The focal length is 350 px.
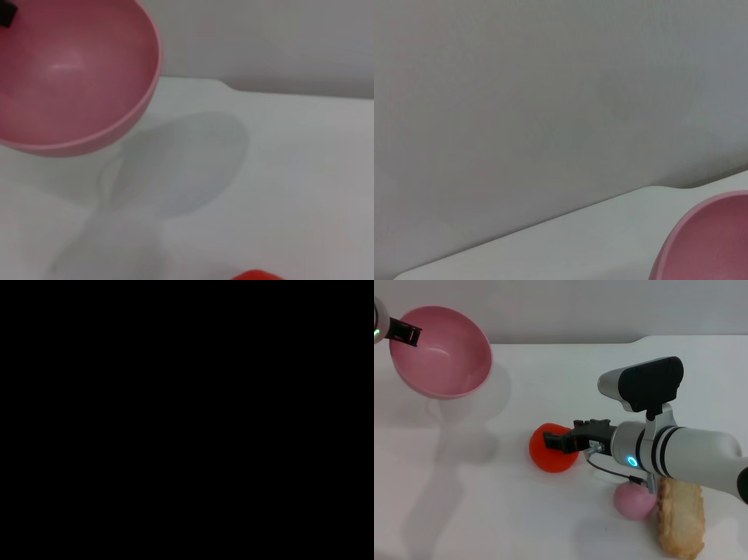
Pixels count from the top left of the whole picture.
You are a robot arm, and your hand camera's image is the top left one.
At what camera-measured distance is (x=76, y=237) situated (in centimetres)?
34.4

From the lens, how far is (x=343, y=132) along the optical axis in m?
0.360

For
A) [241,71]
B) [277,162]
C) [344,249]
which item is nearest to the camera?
[344,249]

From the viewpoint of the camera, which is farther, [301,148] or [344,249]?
[301,148]

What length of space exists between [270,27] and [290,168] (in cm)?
17.2

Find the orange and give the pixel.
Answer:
(255, 274)

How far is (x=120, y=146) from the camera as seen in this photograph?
0.438 m

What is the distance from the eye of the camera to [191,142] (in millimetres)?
410

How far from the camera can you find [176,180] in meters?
0.368

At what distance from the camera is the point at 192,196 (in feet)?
1.133

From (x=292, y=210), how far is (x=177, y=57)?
0.294 metres

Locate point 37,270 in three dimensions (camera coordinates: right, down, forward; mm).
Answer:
(-140, 119, 325)

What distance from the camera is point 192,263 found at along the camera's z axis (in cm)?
28.9

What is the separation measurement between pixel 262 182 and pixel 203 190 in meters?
0.058

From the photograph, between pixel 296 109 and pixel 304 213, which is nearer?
pixel 304 213

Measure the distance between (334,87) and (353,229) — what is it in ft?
0.681

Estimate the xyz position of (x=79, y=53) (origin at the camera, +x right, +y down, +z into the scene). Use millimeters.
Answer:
(-90, -70, 288)

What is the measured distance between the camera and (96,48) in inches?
11.23
